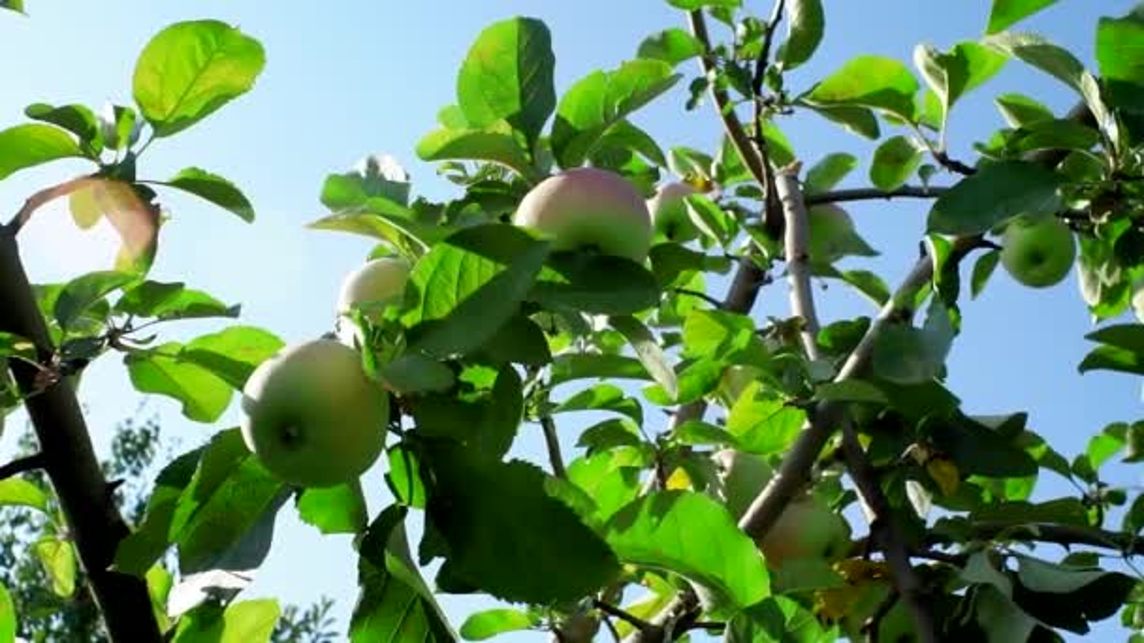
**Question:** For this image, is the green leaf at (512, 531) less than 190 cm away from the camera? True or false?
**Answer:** true

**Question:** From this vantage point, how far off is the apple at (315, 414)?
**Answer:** It's about 91.2 cm away.

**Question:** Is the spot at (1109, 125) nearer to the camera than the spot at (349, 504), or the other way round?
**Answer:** The spot at (349, 504) sits closer.

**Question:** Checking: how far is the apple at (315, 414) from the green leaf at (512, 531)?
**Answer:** I get 10.0 cm.

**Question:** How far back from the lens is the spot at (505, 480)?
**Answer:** Roughly 92.3 cm from the viewpoint.

